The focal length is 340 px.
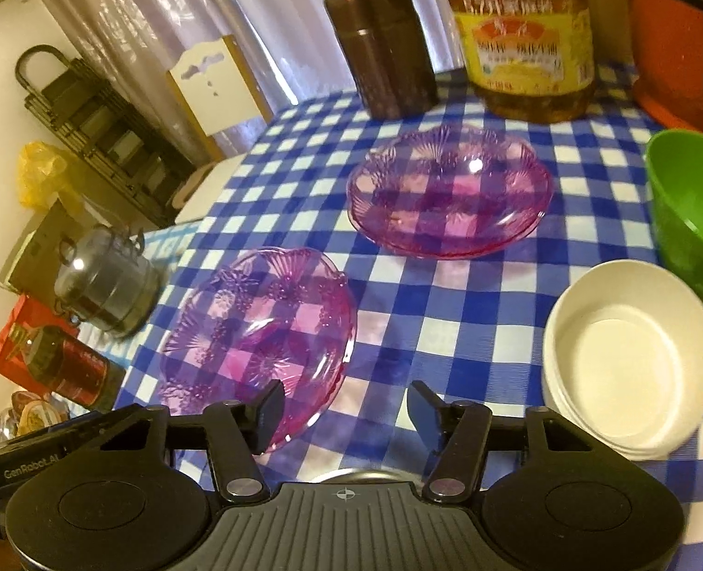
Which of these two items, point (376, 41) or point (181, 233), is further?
point (181, 233)

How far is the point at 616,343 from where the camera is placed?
0.182 m

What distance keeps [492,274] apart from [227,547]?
257 mm

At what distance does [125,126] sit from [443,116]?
213.5 centimetres

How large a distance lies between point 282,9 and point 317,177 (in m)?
1.247

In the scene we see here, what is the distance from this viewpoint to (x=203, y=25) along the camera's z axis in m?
1.127

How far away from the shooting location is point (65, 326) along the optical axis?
0.803 m

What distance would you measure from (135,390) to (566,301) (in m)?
0.407

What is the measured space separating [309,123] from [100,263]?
0.649 meters

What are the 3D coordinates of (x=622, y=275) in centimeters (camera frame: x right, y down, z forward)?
(17.2, -0.9, 17.0)

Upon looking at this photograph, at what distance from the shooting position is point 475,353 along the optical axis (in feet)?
0.741

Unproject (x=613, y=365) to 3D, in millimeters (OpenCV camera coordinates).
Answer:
(174, 50, 176)

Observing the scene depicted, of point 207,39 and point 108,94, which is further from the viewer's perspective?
point 108,94

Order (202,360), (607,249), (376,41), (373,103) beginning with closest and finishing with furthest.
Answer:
(607,249) < (202,360) < (376,41) < (373,103)

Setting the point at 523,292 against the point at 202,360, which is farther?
the point at 202,360

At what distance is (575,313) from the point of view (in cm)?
18.8

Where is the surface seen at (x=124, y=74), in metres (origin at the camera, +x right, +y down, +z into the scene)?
(-1.298, -1.254, 1.401)

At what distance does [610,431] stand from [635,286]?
0.308 ft

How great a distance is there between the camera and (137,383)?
0.322 metres

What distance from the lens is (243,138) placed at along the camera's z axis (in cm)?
169.9

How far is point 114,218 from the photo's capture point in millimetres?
1573

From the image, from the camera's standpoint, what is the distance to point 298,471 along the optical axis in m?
0.216

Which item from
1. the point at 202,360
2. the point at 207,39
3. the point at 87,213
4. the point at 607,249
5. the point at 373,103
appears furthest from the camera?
the point at 87,213
